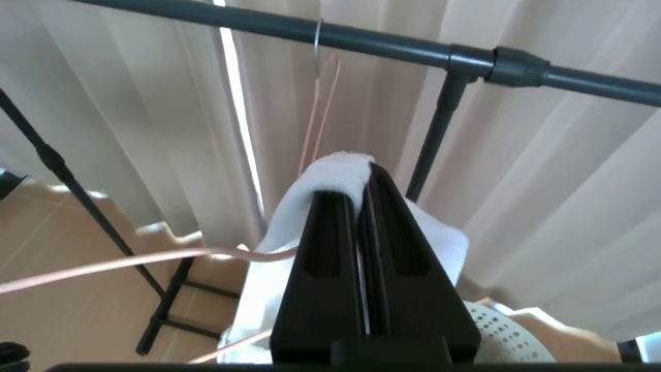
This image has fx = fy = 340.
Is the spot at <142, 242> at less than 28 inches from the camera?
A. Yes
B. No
B.
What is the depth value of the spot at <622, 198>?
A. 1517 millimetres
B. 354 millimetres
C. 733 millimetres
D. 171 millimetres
C.
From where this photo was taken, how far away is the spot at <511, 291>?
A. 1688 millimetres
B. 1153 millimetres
B.
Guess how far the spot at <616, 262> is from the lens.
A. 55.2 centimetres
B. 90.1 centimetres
B.
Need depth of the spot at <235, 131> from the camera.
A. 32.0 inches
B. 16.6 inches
A.
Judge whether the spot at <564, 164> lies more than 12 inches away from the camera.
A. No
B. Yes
B.
